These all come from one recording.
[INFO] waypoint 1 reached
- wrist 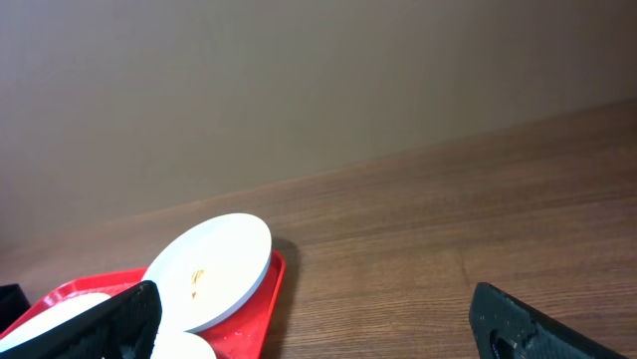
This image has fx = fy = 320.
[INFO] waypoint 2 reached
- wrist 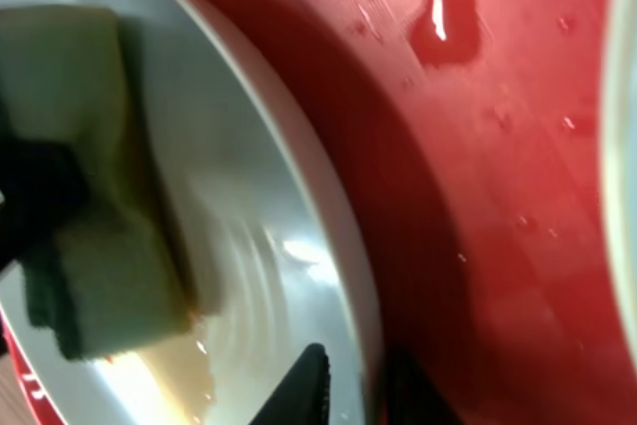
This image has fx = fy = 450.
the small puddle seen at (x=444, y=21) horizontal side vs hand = Right
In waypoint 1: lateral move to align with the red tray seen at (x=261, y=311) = 2.4 inches to the left
